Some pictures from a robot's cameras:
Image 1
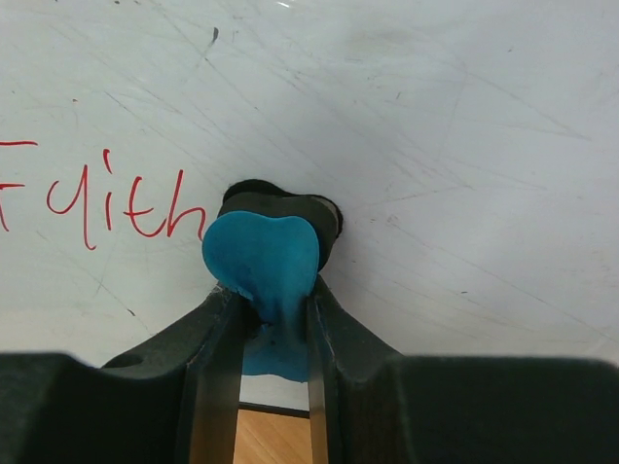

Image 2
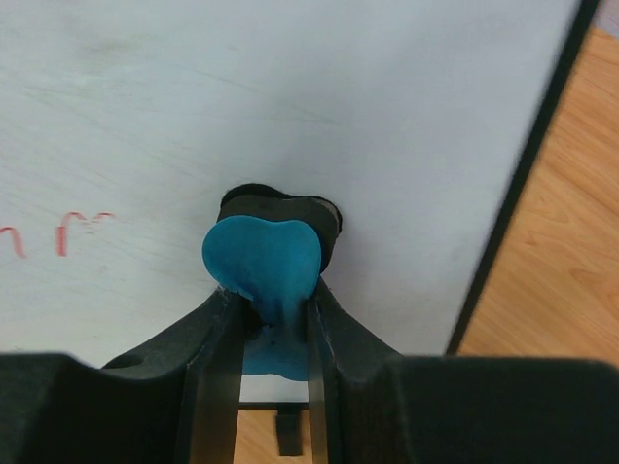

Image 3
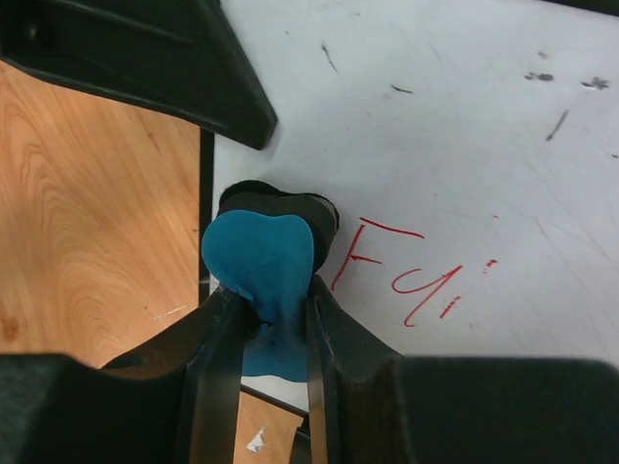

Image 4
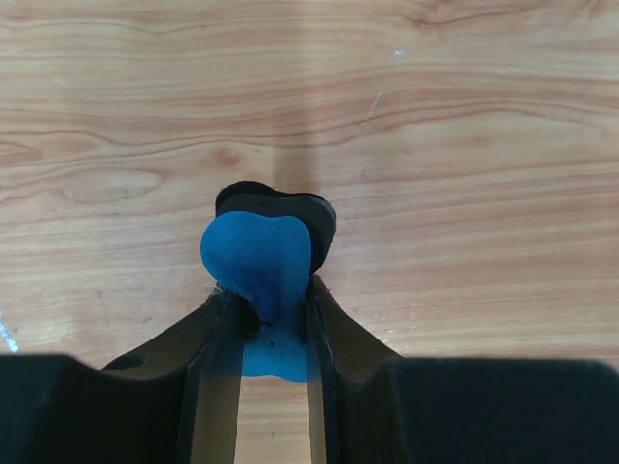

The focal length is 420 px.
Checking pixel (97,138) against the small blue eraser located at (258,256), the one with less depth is the small blue eraser located at (258,256).
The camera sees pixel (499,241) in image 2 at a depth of 14 centimetres.
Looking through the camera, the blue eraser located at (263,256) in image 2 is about 11 centimetres away.
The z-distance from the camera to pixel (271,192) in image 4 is 13 centimetres.
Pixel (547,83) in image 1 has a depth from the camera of 11 centimetres.
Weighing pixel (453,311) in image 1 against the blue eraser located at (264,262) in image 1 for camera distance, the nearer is the blue eraser located at (264,262) in image 1.
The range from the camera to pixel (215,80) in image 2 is 11 centimetres.
